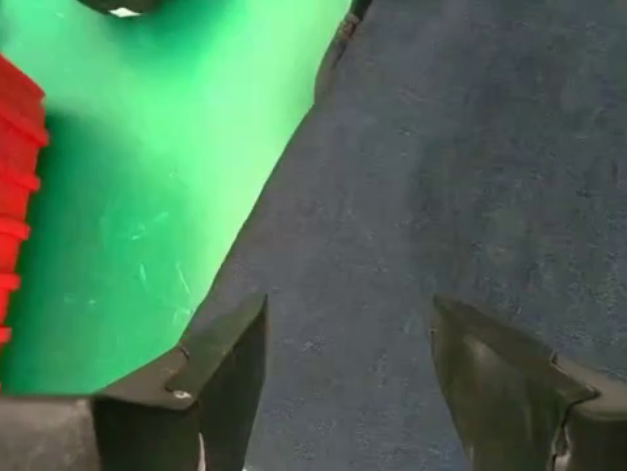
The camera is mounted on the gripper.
What's the range from the camera to the spot at (137, 339)? Reply in plain English.
Answer:
Close to 258 mm.
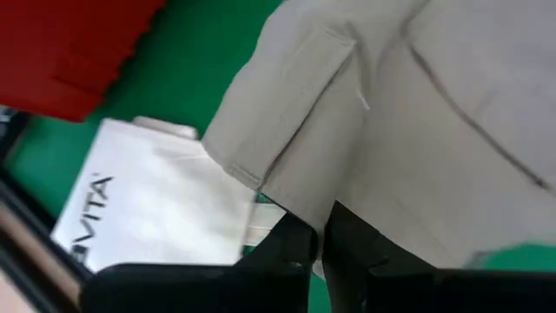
What's the range from the camera to the spot at (473, 261)? Reply in plain English.
Answer:
Close to 215 mm.
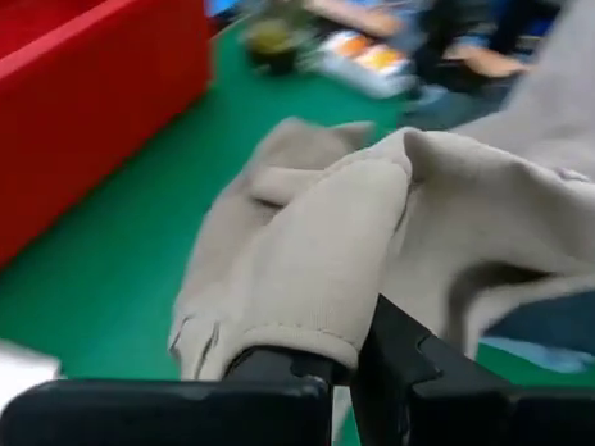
What's the range from the camera to the spot at (228, 104)? Reply in plain English.
Answer:
Close to 648 mm.
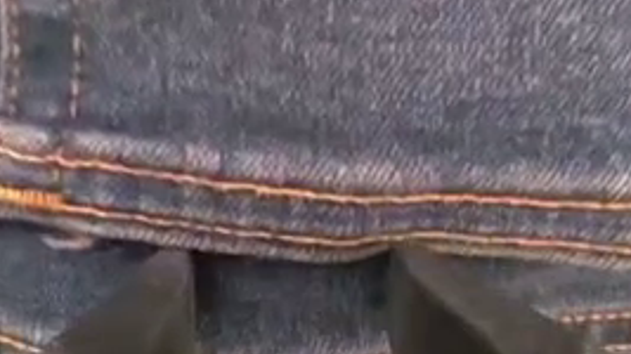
What's the range from the camera to the spot at (412, 178)? Reply in plain English.
Answer:
Close to 108 mm.
